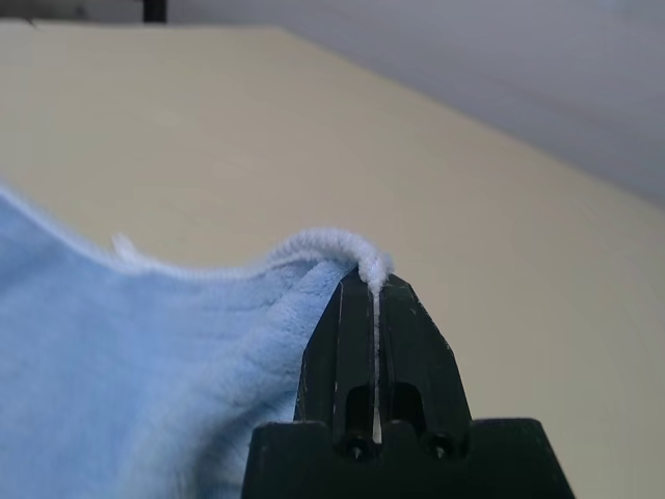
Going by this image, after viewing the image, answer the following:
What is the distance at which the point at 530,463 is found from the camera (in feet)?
0.20

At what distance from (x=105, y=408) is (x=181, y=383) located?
0.119 ft

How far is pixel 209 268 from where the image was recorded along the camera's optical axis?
31.8 centimetres

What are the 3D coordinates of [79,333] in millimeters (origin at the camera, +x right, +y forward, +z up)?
(-137, 227, -45)

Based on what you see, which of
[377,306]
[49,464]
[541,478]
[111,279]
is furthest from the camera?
[111,279]

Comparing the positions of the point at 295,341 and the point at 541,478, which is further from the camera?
the point at 295,341

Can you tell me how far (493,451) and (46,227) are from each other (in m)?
0.34

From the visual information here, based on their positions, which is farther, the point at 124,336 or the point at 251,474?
the point at 124,336

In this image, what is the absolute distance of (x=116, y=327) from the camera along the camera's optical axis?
0.769 feet

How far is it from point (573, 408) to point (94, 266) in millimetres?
373

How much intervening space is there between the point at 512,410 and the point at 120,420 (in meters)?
0.27

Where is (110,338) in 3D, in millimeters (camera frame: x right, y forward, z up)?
(-121, 229, -48)

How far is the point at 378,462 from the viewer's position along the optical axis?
0.204 ft

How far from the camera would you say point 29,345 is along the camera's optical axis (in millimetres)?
217

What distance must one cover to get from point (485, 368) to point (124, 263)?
0.935 feet

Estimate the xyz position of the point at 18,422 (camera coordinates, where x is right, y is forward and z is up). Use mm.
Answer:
(-142, 189, -78)

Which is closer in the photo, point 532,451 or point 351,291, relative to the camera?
point 532,451

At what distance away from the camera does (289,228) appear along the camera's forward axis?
1.346ft

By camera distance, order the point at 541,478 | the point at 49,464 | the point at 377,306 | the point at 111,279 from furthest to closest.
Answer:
1. the point at 111,279
2. the point at 49,464
3. the point at 377,306
4. the point at 541,478

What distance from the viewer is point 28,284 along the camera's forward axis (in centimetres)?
24.1

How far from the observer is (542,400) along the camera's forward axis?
32.8 cm

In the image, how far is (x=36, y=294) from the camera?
0.782 ft

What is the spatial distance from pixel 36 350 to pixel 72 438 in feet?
0.18
